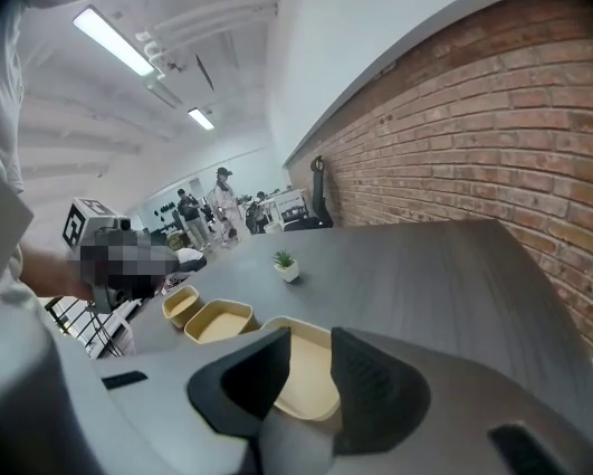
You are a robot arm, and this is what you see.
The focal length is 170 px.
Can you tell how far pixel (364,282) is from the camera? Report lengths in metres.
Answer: 0.352 metres.
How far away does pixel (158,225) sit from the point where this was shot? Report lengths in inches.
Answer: 187.7 inches or so.
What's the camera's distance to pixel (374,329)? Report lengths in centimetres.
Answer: The camera is 23.7 centimetres from pixel (374,329).
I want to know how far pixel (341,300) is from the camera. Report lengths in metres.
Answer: 0.327 metres.
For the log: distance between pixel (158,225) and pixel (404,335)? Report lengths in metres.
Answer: 6.624 metres
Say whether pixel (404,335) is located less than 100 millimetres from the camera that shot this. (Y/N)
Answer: N
